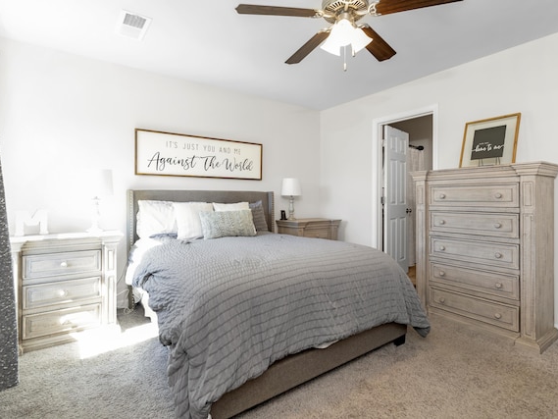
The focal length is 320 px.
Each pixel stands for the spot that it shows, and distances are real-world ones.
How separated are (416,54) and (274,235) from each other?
2.16 m

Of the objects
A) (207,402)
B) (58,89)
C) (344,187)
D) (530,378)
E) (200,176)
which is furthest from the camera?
(344,187)

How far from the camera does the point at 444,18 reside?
230 cm

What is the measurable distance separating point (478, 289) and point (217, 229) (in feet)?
7.57

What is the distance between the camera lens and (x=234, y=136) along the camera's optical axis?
3948mm

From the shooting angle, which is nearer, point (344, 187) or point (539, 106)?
point (539, 106)

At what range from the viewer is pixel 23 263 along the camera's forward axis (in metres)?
2.33

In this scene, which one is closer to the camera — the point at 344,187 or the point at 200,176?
the point at 200,176

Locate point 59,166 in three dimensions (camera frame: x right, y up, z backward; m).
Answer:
(-1.98, 0.39, -2.91)

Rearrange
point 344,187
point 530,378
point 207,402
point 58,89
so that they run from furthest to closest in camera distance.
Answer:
point 344,187 > point 58,89 > point 530,378 > point 207,402

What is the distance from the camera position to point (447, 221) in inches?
110

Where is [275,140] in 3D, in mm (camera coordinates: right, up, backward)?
(-50, 932, -4304)

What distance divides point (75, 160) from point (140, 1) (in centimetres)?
158

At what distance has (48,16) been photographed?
237 centimetres

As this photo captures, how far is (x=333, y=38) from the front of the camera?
182cm

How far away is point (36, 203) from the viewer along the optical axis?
9.23 ft

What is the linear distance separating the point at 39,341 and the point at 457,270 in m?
3.36

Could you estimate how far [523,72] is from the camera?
2.69 meters

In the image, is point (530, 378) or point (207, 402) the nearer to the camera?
point (207, 402)

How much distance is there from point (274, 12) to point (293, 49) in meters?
1.07

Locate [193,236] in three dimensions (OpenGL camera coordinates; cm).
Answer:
(-78, -25, -294)

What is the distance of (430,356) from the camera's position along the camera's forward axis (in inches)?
84.7

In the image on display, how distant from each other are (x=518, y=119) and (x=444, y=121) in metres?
0.67
